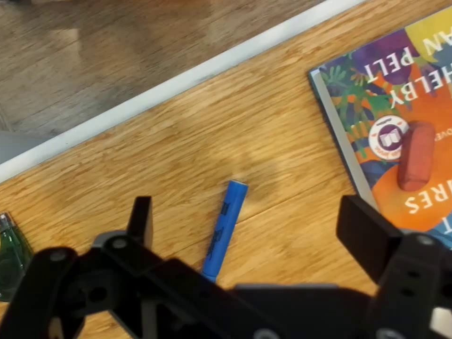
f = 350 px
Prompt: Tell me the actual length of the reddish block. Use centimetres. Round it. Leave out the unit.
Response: 6

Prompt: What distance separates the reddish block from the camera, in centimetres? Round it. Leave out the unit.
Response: 29

